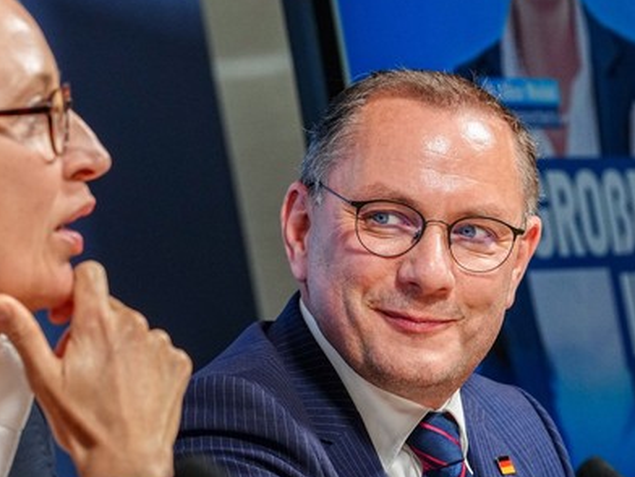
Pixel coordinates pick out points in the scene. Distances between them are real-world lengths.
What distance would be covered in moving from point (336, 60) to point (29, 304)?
1.75 m

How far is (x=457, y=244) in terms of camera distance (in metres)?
2.67

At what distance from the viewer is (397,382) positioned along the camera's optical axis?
258 cm

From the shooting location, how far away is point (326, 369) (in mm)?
2605

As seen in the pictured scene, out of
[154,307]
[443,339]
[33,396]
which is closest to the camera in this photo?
[33,396]

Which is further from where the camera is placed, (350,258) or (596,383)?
(596,383)

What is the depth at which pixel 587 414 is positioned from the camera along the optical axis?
13.0ft

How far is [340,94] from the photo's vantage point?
2.75 meters

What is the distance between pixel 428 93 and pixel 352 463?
0.57m

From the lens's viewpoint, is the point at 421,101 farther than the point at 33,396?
Yes

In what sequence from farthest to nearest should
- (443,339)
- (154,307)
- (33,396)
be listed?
(154,307) → (443,339) → (33,396)

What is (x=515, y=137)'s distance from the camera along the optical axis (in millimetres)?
2783

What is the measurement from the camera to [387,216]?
8.67 ft

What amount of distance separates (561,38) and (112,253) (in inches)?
47.9

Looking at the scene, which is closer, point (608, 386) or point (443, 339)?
point (443, 339)

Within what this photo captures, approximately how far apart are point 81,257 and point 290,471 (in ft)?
3.79

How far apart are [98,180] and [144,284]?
0.73 ft

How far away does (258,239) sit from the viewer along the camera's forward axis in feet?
12.4

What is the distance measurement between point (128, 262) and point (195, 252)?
16cm

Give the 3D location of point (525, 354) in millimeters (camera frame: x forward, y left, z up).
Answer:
(3853, -444, -247)

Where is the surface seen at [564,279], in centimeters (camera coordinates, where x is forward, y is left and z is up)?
(396, -54, -9)

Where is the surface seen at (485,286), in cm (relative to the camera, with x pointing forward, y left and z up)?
(266, -25, -7)

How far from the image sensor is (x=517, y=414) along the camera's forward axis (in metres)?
2.94
